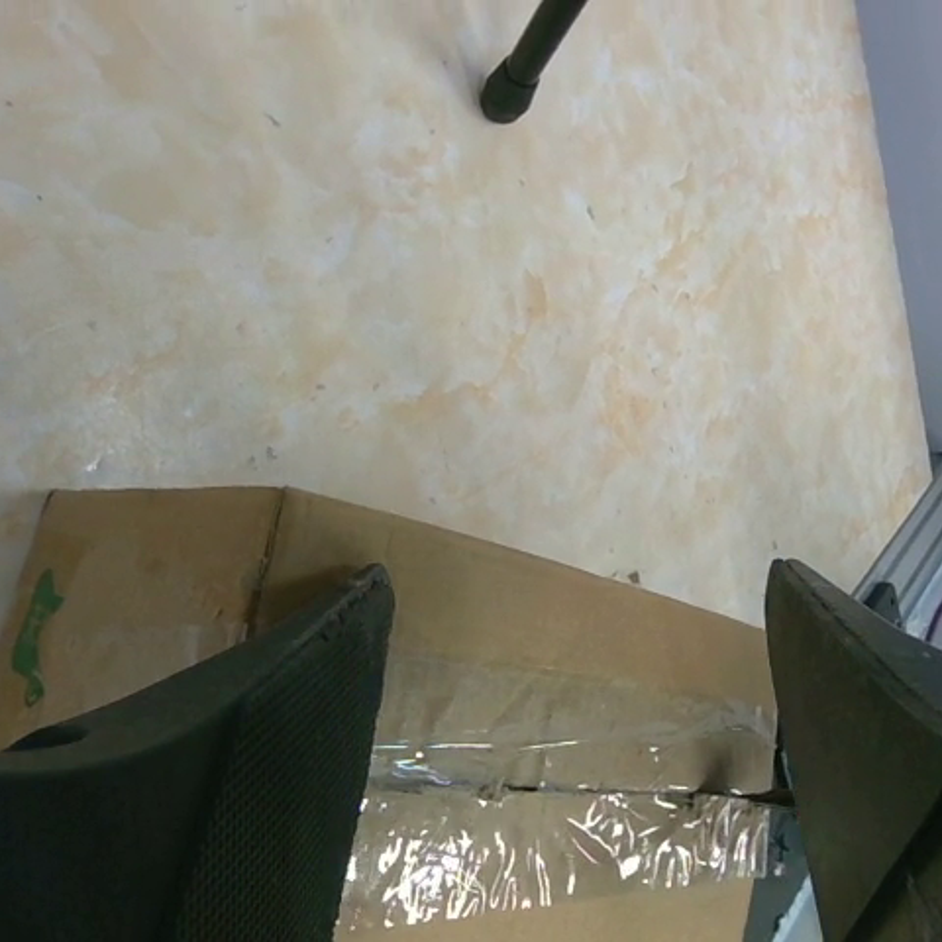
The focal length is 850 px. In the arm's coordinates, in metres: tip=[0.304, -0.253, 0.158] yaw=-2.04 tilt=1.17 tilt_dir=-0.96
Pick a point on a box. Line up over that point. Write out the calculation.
Box: pixel (579, 695)
Going straight down, the gripper lands at: (481, 576)
Gap right in the image ≈ 0.029 m
Gap up in the image ≈ -0.027 m
Image right, in the arm's axes = (cos(yaw), sin(yaw)) = (cos(-2.04), sin(-2.04)) = (-0.452, -0.892)
Image up, in the arm's axes = (-sin(yaw), cos(yaw)) = (0.892, -0.452)
Move = gap right * image right + gap up * image up = 0.029 * (-0.452, -0.892) + (-0.027) * (0.892, -0.452) = (-0.037, -0.014) m
New position = tip + move = (0.304, -0.253) + (-0.037, -0.014) = (0.267, -0.267) m
Distance to move = sqrt((-0.037)^2 + (-0.014)^2) = 0.040 m
Lined up already (within 0.02 m)? 0.040 >= 0.02, so no
